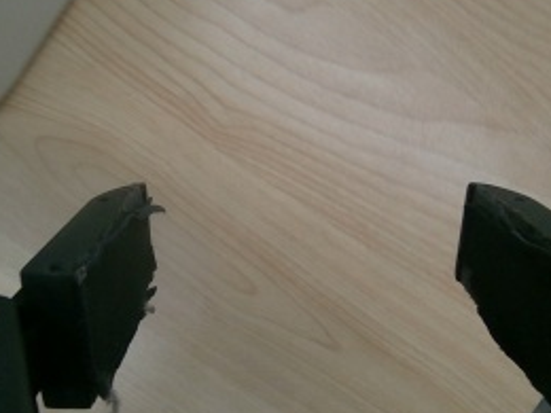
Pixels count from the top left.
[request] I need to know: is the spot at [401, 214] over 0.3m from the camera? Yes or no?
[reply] no
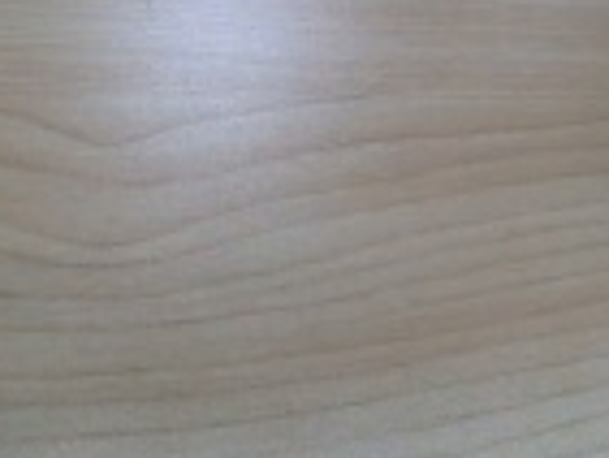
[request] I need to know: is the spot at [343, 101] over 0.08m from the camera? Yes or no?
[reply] yes
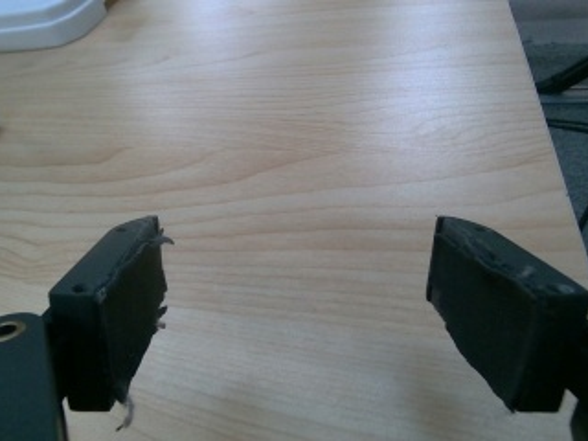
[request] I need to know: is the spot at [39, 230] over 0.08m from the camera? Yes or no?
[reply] yes
